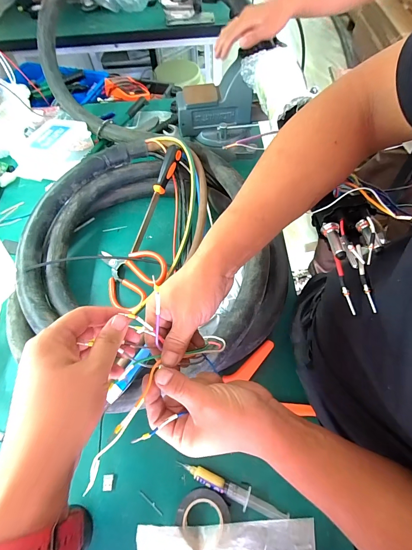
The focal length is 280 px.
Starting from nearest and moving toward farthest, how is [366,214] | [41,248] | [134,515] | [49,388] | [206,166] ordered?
[49,388], [366,214], [134,515], [41,248], [206,166]

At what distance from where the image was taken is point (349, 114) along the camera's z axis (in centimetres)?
24.5

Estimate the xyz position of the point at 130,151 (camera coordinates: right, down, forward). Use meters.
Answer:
(-0.166, -0.271, 0.607)

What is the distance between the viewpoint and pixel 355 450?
0.833 feet

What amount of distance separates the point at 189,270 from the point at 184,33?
133.8 centimetres

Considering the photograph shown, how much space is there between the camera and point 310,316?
1.282 feet

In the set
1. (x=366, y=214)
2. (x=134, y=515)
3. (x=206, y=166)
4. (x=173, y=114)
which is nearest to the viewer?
(x=366, y=214)

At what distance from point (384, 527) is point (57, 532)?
23.2cm

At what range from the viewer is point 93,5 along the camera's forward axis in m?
1.26

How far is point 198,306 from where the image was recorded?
276mm

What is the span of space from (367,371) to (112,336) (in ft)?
0.79

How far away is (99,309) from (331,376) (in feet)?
0.89

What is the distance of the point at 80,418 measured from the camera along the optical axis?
0.20 metres

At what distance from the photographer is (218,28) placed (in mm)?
1167

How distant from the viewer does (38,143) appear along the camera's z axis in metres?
0.67

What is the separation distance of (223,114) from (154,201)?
28.1 cm

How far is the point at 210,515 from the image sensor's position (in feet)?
1.20

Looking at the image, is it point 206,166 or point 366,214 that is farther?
point 206,166

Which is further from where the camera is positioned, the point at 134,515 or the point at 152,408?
the point at 134,515

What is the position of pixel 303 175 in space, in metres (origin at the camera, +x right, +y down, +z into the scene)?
(0.094, -0.096, 0.268)

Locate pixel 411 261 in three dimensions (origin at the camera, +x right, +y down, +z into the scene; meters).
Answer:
(0.165, -0.011, 0.223)

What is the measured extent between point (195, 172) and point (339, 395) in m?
0.47

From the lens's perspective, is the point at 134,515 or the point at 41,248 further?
the point at 41,248
